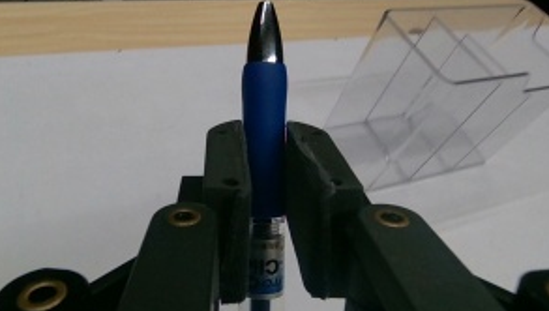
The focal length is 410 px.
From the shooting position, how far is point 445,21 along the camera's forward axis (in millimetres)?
273

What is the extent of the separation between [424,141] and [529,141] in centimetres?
17.0

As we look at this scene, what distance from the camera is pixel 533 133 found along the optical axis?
0.381m

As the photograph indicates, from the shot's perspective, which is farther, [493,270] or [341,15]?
[341,15]

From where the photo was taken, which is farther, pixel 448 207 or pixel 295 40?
pixel 295 40

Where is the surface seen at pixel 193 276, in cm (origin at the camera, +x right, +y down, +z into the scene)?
(-1.2, 1.7, 5.7)

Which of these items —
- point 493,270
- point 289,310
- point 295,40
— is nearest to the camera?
point 289,310

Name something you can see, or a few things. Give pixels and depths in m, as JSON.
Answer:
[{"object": "blue pen", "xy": [265, 130], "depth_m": 0.095}]

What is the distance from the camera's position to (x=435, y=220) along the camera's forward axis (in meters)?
0.287

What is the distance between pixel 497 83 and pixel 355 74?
0.079 meters

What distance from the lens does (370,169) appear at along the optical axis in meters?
0.286

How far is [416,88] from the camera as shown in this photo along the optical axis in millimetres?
232

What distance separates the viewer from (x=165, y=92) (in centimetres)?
29.2

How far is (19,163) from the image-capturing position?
225 millimetres

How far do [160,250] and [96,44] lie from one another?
0.321 m

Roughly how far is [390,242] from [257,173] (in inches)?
1.50

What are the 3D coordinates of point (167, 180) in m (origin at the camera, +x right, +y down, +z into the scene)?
(-0.066, 0.016, 0.247)

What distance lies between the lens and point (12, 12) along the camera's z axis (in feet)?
1.082
